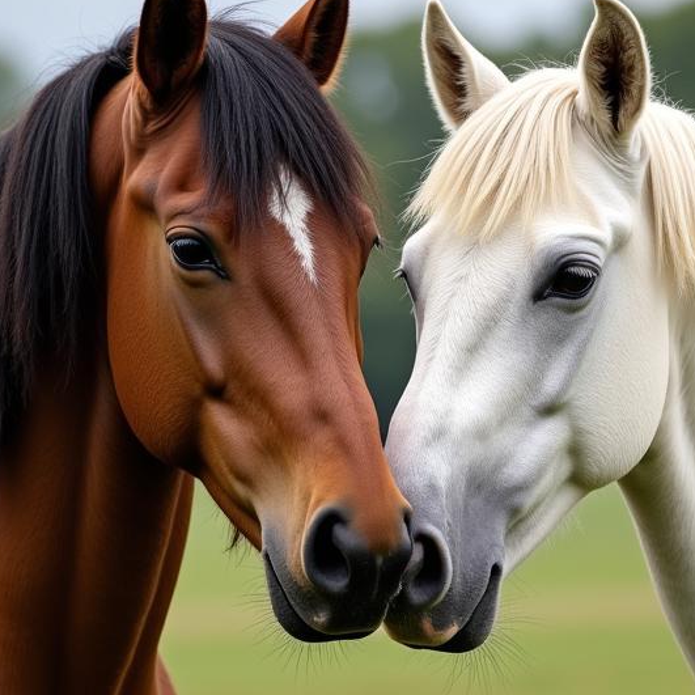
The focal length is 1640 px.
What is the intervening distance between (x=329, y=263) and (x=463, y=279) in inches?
10.5

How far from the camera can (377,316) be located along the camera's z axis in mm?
55055

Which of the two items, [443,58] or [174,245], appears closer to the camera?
[174,245]

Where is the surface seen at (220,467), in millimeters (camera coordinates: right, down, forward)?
(-216, 205, 2784)

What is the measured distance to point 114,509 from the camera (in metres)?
2.99

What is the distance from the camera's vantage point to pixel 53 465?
3034 mm

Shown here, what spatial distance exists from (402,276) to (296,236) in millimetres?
423

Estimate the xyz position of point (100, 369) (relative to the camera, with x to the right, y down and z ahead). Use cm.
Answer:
(-45, 4, 301)

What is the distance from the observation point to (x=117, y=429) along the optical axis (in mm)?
2989

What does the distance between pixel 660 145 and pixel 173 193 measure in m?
0.92

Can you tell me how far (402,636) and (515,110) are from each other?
1.00 metres

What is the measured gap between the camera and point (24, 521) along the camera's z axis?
3034 mm

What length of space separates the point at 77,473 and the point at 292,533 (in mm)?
586

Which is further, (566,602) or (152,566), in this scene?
(566,602)

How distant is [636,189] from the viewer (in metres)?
3.04

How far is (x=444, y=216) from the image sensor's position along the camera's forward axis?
3.05m

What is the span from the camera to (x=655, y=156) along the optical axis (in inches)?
121

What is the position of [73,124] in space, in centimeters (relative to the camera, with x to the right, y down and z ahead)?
(-50, -40, 304)

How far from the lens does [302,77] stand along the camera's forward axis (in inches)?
119

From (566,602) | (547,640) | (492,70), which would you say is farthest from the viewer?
(566,602)

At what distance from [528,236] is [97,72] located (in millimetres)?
880

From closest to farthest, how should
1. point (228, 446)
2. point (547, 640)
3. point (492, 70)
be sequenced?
point (228, 446) → point (492, 70) → point (547, 640)
